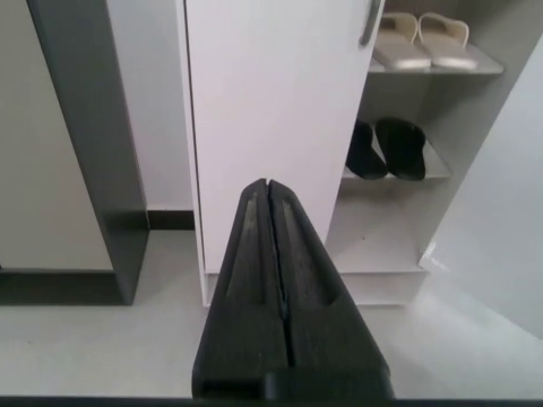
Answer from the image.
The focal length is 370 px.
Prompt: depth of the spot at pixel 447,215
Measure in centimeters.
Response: Around 75.0 cm.

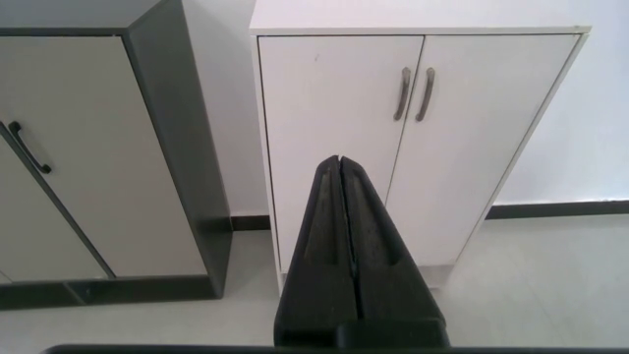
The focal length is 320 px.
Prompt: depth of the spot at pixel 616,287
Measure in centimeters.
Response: Around 103.9 cm.

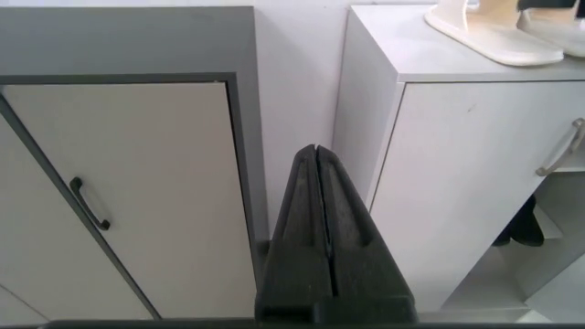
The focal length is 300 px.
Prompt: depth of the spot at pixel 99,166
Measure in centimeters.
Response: Around 39.3 cm.

